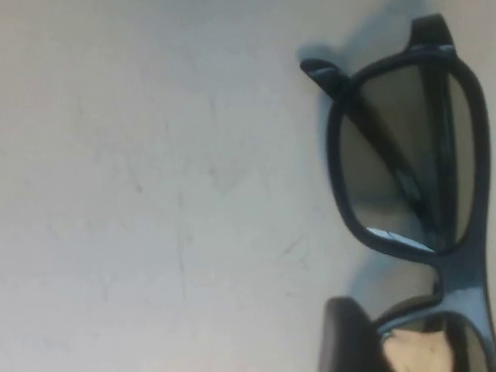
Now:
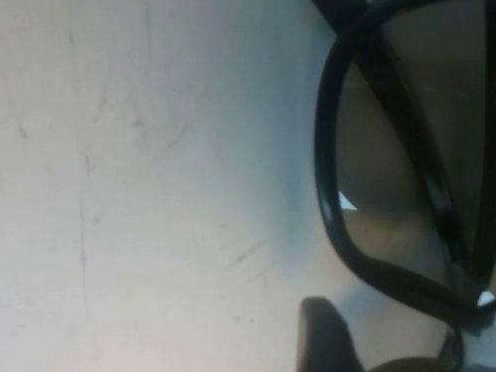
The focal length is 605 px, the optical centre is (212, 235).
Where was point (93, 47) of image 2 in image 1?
[179, 128]
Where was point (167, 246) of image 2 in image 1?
[238, 250]
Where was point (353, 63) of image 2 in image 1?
[345, 115]
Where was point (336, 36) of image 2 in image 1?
[332, 100]
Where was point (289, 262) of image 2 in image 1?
[320, 249]
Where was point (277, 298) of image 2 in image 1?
[315, 275]
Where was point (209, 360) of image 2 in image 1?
[275, 326]
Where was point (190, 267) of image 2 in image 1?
[255, 262]
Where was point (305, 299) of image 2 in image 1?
[334, 273]
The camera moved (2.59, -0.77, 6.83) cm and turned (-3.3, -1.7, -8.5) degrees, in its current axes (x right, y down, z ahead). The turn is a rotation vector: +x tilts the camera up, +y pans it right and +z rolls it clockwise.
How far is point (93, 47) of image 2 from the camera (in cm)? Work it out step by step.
Match in image 1: (179, 128)
Lens distortion: small
With the camera's turn undone = (179, 128) rotated by (3.3, 1.7, 8.5) degrees = (216, 89)
Shift in x = 216 - 93 = 123 px
Pixels from centre = 216 - 212 = 4 px
Depth = (focal length * move right - pixels from centre * move ahead) / shift = (605 * 2.59 - 4 * 6.83) / 123 = (1566.95 - 27.32) / 123 = 1539.63 / 123 = 12.5 cm
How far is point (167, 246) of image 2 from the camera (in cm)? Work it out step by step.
Match in image 1: (238, 250)
Lens distortion: small
With the camera's turn undone = (238, 250) rotated by (3.3, 1.7, 8.5) degrees = (256, 220)
Shift in x = 256 - 167 = 89 px
Pixels from centre = 256 - 212 = 44 px
Depth = (focal length * move right - pixels from centre * move ahead) / shift = (605 * 2.59 - 44 * 6.83) / 89 = (1566.95 - 300.52) / 89 = 1266.43 / 89 = 14.2 cm
